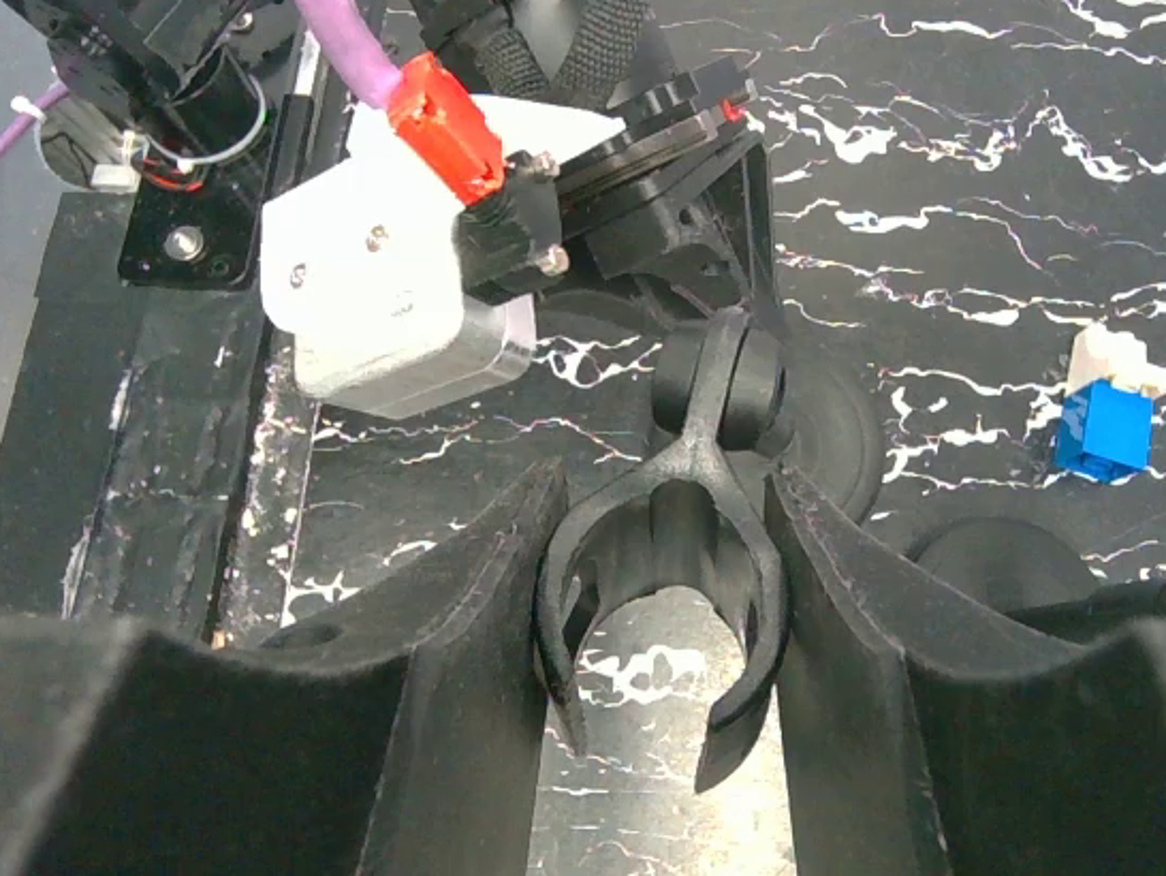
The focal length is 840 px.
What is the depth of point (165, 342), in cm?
44.0
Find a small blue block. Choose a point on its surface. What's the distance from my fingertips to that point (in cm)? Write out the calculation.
Where the fingertips would meet: pixel (665, 483), depth: about 14.9 cm
Small blue block: pixel (1107, 421), depth: about 41.3 cm
Ahead = object depth - fingertip depth = 41.3 - 14.9 = 26.4 cm
Right of the fingertips: about 21.6 cm
Down from the fingertips: about 0.5 cm
Distance = sqrt(ahead^2 + right^2 + down^2) = sqrt(26.4^2 + 21.6^2 + 0.5^2) = 34.1 cm
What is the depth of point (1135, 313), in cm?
46.9
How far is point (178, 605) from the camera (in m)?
0.400
